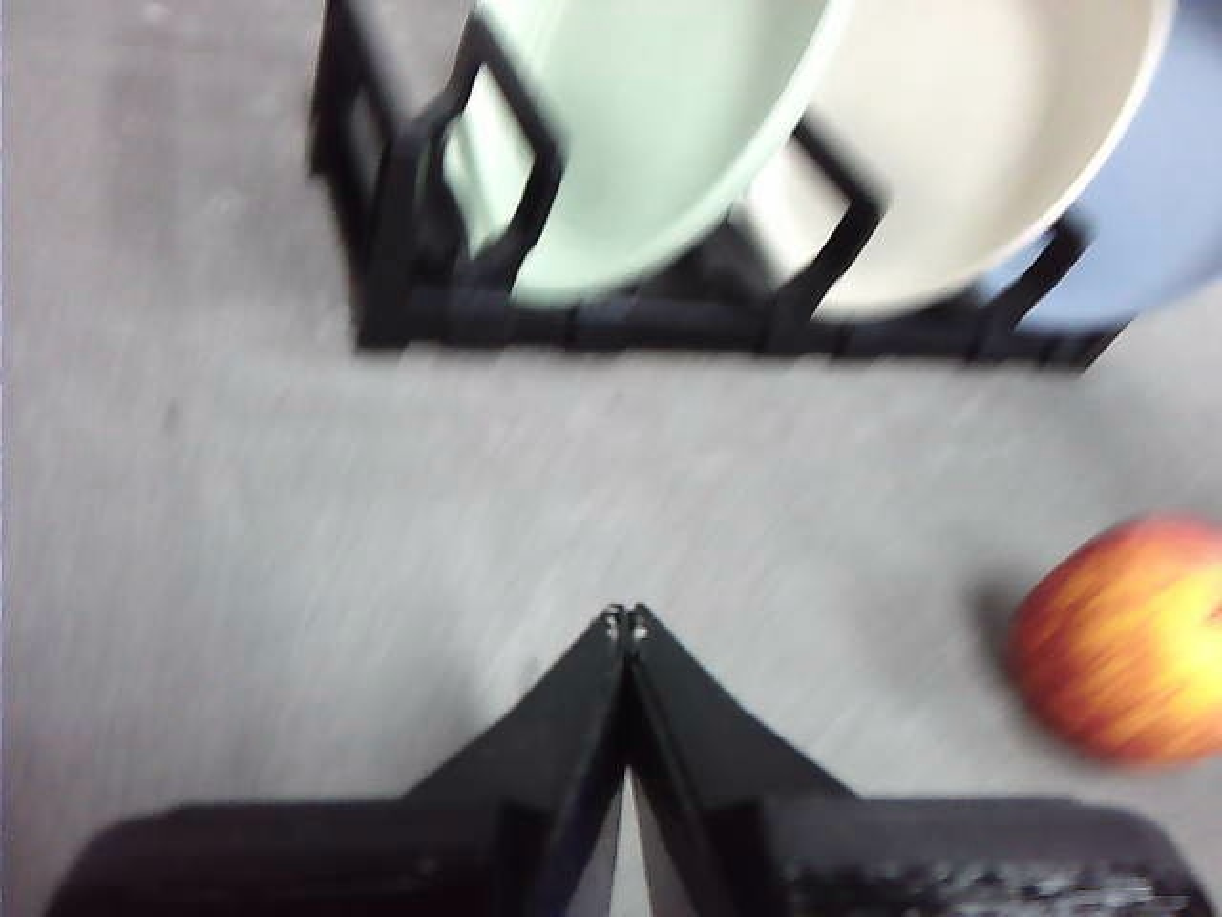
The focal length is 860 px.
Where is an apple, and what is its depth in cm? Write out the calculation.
Pixel: (1117, 635)
Edge pixels: (1115, 530), (1115, 761)
Size in the image = 761 − 530 = 231 px
Actual size ≈ 7.3 cm
Distance = focal length × actual size / size in the image = 860 × 7.3 / 231 = 27.2 cm
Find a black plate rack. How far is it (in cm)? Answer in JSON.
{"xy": [422, 287], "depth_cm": 29.5}
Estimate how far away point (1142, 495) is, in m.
0.412
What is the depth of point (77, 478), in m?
0.223
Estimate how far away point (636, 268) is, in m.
0.284
